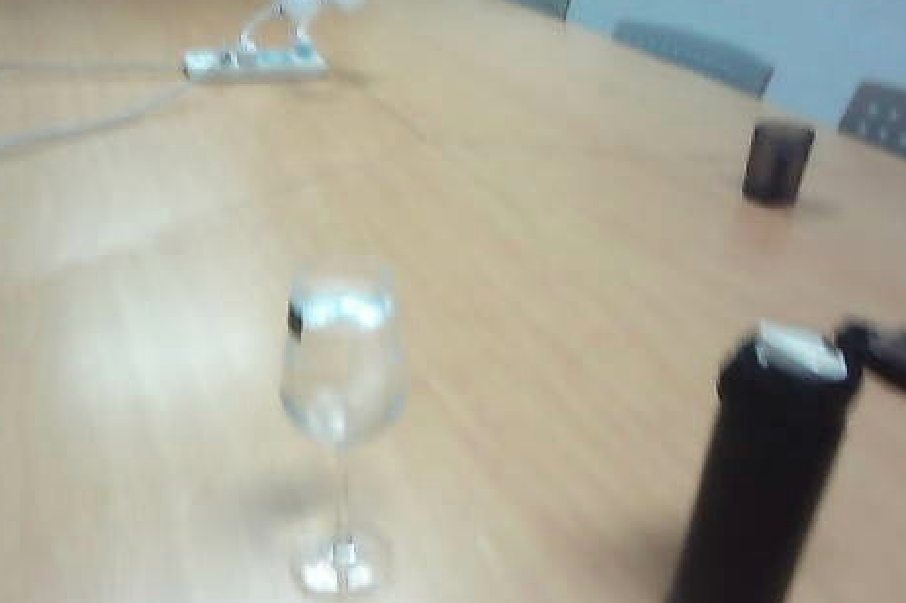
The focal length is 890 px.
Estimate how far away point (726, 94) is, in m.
1.688
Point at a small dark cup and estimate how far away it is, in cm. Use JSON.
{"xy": [781, 145], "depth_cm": 116.7}
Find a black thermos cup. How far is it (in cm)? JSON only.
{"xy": [785, 410], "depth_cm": 43.5}
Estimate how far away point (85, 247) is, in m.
1.058
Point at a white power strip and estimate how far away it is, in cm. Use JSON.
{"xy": [298, 63], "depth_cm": 173.5}
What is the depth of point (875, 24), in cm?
249.0
